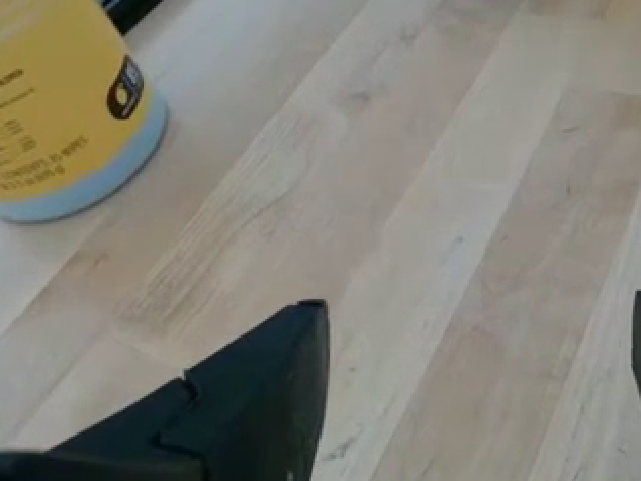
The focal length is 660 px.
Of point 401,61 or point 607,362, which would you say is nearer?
point 607,362

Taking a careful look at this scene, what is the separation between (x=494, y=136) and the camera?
0.289 meters

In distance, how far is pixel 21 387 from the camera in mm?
294

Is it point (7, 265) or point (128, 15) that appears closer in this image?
point (7, 265)

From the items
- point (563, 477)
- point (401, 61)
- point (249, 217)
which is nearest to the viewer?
point (563, 477)

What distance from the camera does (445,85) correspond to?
32.0cm

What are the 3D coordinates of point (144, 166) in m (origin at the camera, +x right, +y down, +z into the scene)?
(-0.091, -0.039, 0.358)

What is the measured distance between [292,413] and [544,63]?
0.889 ft

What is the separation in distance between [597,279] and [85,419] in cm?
20.3

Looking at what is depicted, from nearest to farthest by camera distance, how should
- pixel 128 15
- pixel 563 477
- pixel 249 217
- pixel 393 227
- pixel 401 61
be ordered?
pixel 563 477
pixel 393 227
pixel 249 217
pixel 401 61
pixel 128 15

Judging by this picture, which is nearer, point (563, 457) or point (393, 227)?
point (563, 457)

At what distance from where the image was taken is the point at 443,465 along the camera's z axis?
21.2cm

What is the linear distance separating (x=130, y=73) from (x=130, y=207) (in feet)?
0.222

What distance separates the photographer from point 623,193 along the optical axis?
248 mm

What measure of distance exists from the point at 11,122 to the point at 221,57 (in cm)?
13.5

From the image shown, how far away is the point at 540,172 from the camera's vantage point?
26.8 centimetres

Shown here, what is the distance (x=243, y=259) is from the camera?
29.5 cm

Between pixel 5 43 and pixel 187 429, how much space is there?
0.871ft

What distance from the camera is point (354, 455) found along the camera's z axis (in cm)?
22.5

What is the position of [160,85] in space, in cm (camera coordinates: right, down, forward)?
(-9.4, -9.3, 40.3)

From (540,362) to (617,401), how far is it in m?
0.028

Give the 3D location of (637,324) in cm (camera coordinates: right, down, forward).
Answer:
(5.0, 1.4, 9.9)

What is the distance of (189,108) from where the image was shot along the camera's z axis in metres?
0.379
